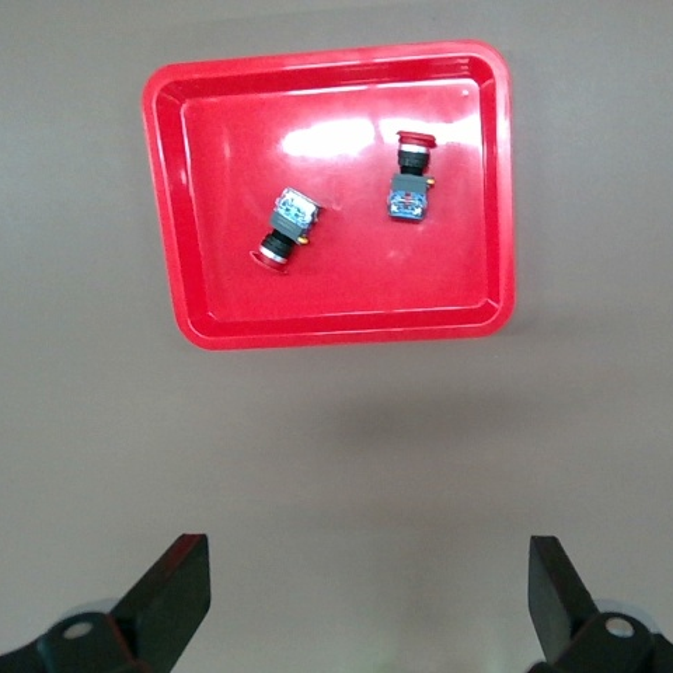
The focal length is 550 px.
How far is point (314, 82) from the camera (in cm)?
49.7
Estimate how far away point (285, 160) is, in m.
0.522
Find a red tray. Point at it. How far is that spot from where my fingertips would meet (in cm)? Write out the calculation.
Where the fingertips would meet: at (371, 548), depth ≈ 16.4 cm
Red tray: at (240, 129), depth ≈ 51.6 cm
Ahead = object depth - fingertip depth = 51.6 - 16.4 = 35.2 cm
Right of the fingertips ≈ -14.7 cm
Down from the fingertips ≈ -26.6 cm
Straight-line distance = √(ahead² + right² + down²) = √(35.2² + (-14.7)² + (-26.6)²) = 46.5 cm
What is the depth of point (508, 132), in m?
0.487
